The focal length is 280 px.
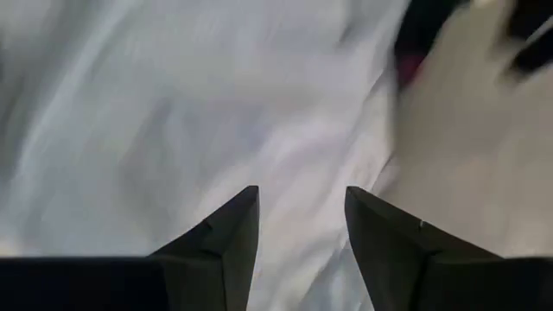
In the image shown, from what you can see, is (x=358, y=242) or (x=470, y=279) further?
(x=358, y=242)

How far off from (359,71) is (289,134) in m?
0.12

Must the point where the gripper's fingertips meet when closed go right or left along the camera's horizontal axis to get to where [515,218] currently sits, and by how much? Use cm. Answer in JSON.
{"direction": "right", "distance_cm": 16.5}

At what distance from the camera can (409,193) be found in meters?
0.28

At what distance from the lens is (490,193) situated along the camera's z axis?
0.23 metres

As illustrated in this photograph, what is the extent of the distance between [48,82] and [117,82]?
35 mm

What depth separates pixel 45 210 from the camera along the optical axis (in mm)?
166

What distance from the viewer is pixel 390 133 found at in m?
0.33

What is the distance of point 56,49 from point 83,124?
45mm

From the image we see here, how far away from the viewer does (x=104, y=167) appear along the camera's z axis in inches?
7.11

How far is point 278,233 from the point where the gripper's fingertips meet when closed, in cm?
16.5

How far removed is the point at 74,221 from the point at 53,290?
6.81 inches

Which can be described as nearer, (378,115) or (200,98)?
(200,98)

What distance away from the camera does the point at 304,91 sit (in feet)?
0.87

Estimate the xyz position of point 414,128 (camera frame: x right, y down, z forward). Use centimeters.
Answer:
(14.9, -3.1, 30.4)

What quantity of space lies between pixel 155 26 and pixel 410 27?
0.868 feet

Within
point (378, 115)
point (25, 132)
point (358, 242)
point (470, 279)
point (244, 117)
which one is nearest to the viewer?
point (470, 279)

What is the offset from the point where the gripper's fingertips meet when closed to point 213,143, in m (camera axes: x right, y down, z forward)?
(-0.060, -0.029, 0.112)

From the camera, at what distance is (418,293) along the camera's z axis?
0.06 metres

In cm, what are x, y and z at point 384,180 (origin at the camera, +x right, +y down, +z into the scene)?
(11.8, 2.7, 30.8)

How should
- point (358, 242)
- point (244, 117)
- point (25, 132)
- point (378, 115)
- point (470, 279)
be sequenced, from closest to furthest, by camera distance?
point (470, 279)
point (358, 242)
point (25, 132)
point (244, 117)
point (378, 115)

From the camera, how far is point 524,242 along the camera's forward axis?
19.5 cm

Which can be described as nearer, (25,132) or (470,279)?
(470,279)

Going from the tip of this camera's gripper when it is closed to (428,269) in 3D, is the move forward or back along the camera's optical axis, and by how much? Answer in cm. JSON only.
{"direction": "back", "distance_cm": 5.1}

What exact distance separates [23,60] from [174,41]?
85 mm

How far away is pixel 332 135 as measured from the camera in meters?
0.29

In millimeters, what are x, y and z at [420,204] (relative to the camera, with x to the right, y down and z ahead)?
(136, 45, 266)
